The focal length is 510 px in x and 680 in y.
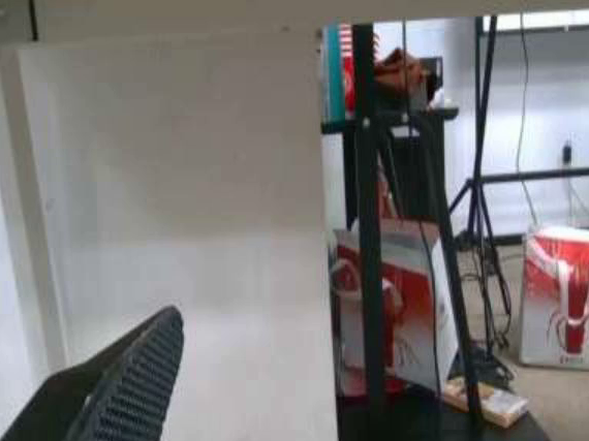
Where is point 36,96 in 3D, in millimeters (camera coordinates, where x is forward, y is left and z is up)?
(835, 396, 143)

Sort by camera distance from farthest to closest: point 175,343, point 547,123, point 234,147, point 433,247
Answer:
point 547,123 > point 433,247 > point 234,147 > point 175,343

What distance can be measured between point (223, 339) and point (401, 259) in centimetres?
38.9

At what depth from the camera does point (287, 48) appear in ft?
2.658

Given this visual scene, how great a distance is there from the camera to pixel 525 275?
1399mm

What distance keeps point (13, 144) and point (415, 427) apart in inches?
32.31

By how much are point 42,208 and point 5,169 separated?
12.2 cm

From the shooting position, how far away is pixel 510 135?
284.3 centimetres

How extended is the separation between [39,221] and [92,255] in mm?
98

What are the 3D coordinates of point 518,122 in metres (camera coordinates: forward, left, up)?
(2.832, -1.315, 0.428)

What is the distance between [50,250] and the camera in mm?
865

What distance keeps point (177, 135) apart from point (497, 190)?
2.455 metres

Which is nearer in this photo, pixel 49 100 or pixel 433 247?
pixel 49 100

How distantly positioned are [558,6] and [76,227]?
2.551 ft

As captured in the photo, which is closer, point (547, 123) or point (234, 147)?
point (234, 147)

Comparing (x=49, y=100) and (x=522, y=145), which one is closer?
(x=49, y=100)

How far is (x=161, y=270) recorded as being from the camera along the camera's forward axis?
856 mm

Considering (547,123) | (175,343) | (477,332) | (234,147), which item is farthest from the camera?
(547,123)

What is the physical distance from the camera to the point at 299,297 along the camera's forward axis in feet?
2.797

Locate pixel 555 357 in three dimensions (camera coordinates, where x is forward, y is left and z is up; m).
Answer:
(1.374, -0.765, -0.300)

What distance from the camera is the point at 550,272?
4.451 feet

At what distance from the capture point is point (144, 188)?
840 millimetres

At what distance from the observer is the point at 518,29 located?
2.501 m
